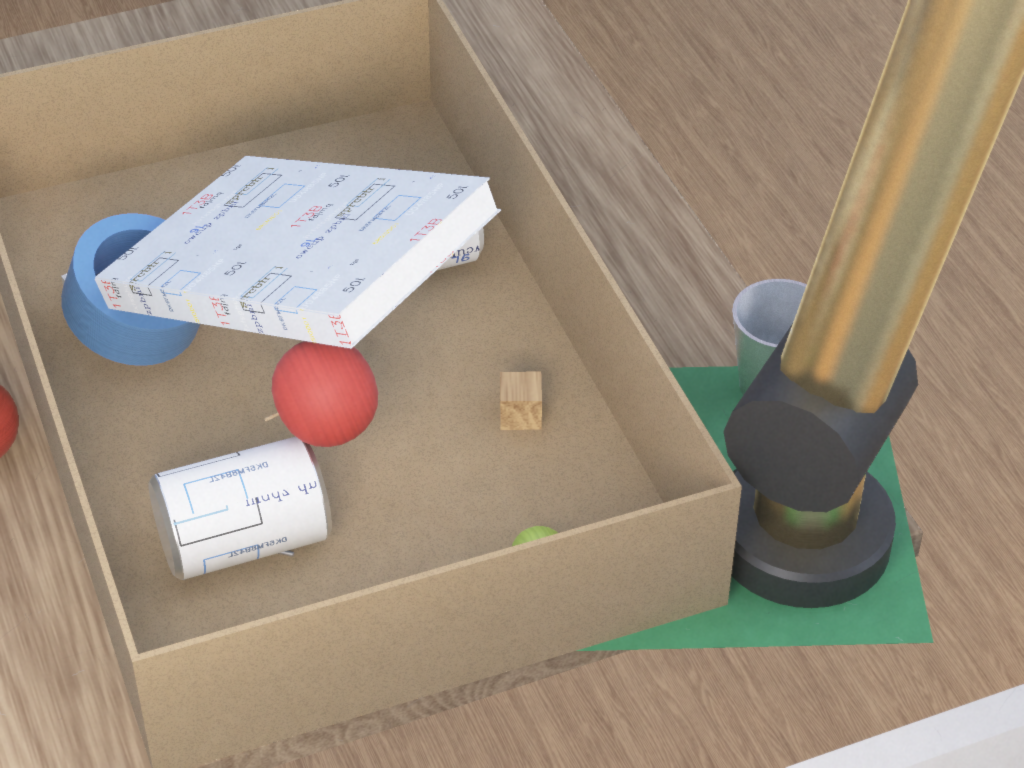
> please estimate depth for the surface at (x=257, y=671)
1.34 m
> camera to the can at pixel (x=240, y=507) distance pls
1.44 m
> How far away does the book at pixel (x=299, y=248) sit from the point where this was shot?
1.50 m
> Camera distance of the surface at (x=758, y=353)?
1.56 m
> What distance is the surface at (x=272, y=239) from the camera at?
1.52 m
